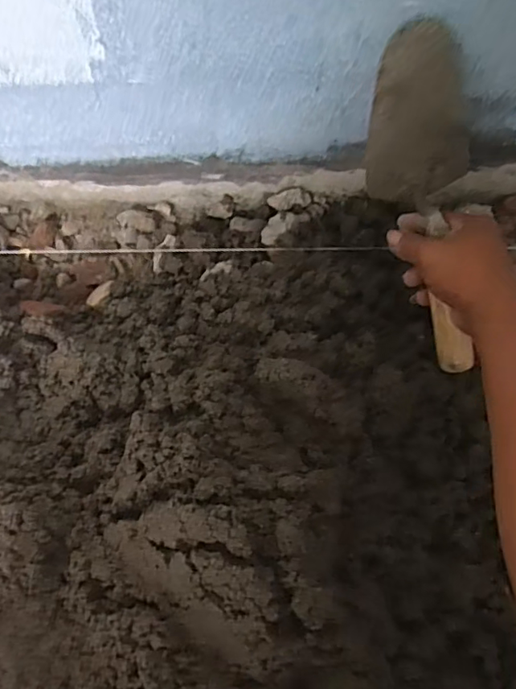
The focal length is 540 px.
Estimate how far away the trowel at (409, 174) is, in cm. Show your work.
Endpoints: (434, 16), (443, 371)
True size: about 30.5 cm
Apparent size = sqrt((443 - 434)^2 + (371 - 16)^2) = 355 px
Depth = focal length * true size / apparent size = 540 * 30.5 / 355 = 46.4 cm
